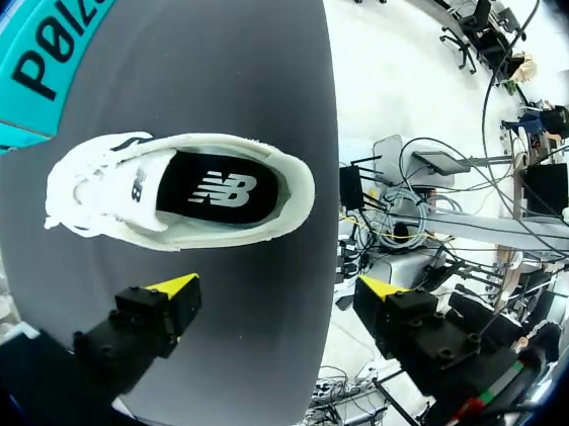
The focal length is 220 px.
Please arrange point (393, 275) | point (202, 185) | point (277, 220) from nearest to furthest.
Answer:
point (277, 220) → point (202, 185) → point (393, 275)

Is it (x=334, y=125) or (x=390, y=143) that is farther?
(x=390, y=143)

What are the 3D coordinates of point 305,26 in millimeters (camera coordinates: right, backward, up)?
(35, -225, 274)

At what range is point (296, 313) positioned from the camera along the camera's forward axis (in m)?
0.251

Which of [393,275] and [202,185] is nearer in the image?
[202,185]

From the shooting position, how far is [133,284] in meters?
0.203

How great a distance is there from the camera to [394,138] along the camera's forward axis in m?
0.811

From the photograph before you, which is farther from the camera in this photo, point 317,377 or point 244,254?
point 317,377

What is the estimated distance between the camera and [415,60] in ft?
3.968

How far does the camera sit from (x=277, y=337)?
0.819 ft

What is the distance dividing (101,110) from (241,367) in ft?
1.315

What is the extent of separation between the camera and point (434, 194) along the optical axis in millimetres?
943

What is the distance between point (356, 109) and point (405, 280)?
3.111 ft

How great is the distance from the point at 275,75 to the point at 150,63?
16.9 cm

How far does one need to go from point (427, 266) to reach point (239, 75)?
1.081 metres

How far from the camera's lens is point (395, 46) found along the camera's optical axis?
115.6 cm

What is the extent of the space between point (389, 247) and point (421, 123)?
987 millimetres

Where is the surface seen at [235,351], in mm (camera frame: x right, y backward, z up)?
(-63, -239, -188)

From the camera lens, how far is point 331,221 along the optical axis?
25.1 cm

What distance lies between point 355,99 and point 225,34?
1.100 m

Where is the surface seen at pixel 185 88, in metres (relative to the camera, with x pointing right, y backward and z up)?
(-0.114, -0.200, 0.146)

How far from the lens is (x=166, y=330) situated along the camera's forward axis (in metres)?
0.065

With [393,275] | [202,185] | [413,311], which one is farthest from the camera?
[393,275]
